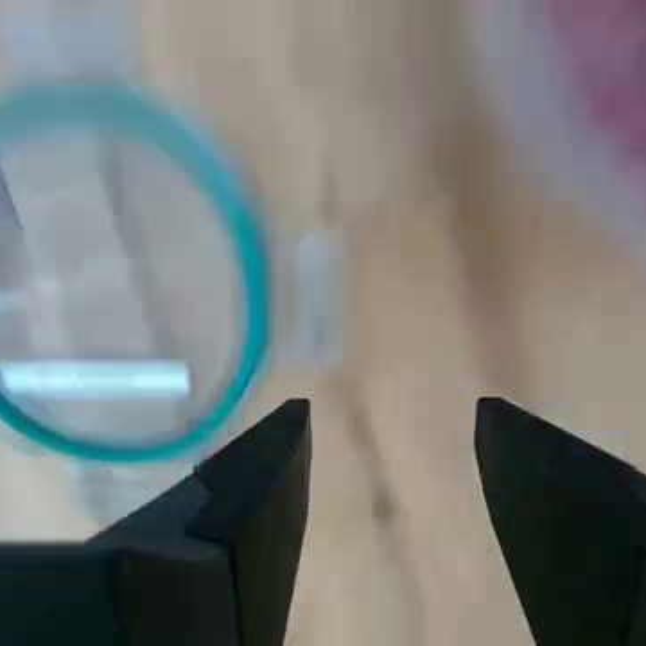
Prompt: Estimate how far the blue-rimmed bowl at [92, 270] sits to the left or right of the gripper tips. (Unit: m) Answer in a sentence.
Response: Lining my fingers up with the blue-rimmed bowl at [92, 270] takes a sideways move of 0.124 meters to the left.

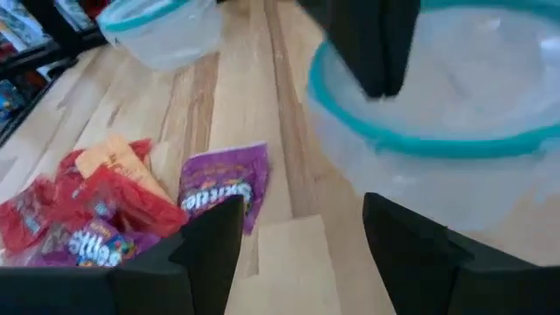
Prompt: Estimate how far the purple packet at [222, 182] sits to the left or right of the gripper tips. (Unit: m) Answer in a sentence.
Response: Lining my fingers up with the purple packet at [222, 182] takes a sideways move of 0.050 meters to the left.

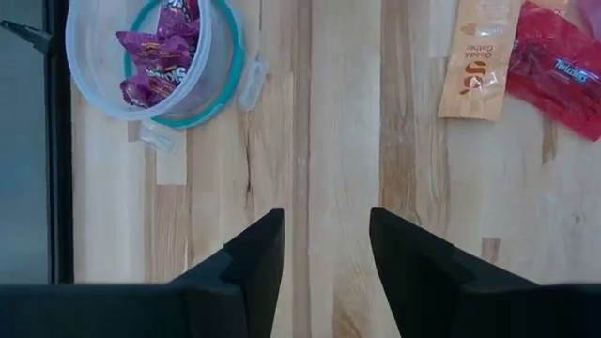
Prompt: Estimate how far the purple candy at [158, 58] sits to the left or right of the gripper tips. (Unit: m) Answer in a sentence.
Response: Lining my fingers up with the purple candy at [158, 58] takes a sideways move of 0.159 meters to the left.

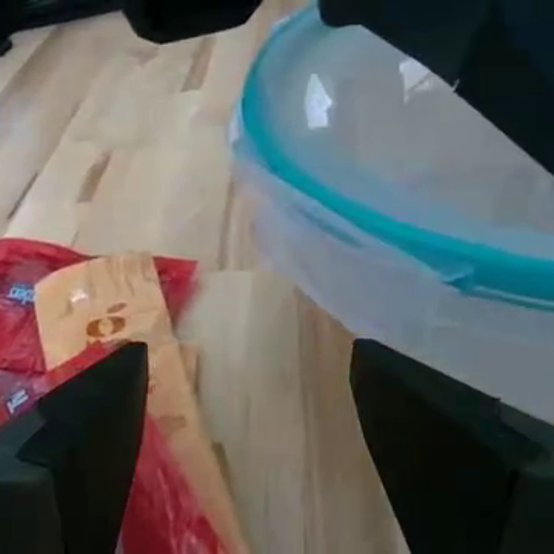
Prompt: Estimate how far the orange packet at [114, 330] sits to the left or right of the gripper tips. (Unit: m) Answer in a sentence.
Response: Lining my fingers up with the orange packet at [114, 330] takes a sideways move of 0.042 meters to the left.

